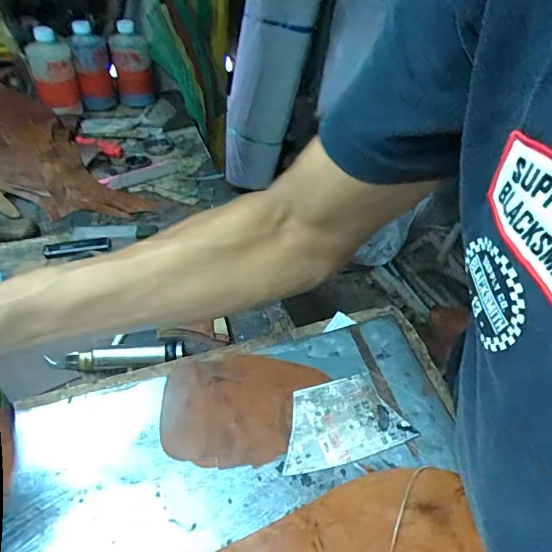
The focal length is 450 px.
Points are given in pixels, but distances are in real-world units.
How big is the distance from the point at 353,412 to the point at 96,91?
78.7 cm

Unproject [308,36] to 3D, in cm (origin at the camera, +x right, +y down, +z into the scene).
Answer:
(12.5, -92.4, 172.4)

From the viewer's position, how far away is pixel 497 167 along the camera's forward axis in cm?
20.7

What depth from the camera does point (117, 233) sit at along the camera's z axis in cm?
60.9

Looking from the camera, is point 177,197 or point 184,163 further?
point 184,163

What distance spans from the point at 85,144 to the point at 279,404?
595 millimetres

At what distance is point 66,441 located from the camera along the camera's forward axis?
0.391 m

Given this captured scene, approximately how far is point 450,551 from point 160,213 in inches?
21.85

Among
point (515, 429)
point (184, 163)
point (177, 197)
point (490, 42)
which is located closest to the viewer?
point (490, 42)

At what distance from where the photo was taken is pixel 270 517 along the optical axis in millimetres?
356

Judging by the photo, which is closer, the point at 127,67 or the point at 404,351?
the point at 404,351

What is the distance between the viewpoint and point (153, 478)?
0.373 meters

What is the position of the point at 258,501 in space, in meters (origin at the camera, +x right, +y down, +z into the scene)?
(-0.014, 0.184, 0.363)

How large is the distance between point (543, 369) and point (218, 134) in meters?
1.200

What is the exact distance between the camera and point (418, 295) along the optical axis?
5.544ft

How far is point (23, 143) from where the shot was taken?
70.7 centimetres

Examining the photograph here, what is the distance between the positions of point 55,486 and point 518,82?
0.420 m

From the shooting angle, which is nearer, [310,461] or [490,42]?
[490,42]

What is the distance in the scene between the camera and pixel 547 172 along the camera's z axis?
18.0 cm

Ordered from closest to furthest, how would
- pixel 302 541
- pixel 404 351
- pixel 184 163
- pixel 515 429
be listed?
pixel 515 429 → pixel 302 541 → pixel 404 351 → pixel 184 163

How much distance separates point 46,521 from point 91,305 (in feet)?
0.624

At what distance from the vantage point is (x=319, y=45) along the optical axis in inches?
69.29

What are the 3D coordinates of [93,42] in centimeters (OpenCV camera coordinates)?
(-33.9, -43.4, 83.1)
